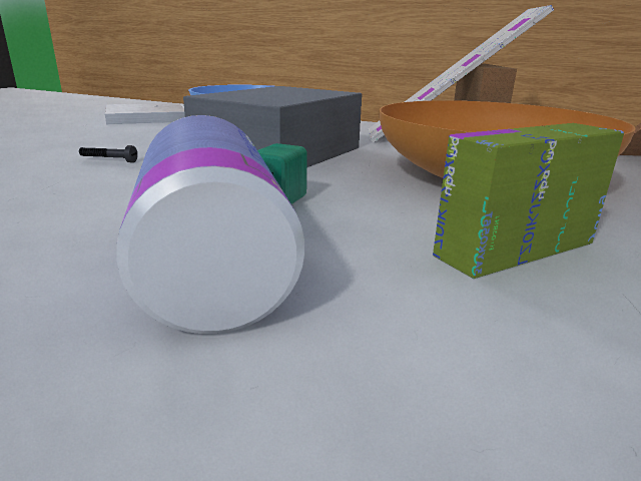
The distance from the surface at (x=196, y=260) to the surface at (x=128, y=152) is 11.3 inches.
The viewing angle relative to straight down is 66 degrees.
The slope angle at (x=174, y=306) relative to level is 90 degrees.
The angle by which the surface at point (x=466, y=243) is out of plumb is 0 degrees.
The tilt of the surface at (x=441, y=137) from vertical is 8 degrees.
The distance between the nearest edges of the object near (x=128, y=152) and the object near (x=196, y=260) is 6.4 inches.
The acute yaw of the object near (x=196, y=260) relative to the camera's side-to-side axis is 75 degrees.
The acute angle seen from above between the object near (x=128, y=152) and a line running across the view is 5 degrees.
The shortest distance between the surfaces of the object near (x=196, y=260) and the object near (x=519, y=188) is 3.2 inches.
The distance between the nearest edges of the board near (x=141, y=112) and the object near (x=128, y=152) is 7.4 inches.
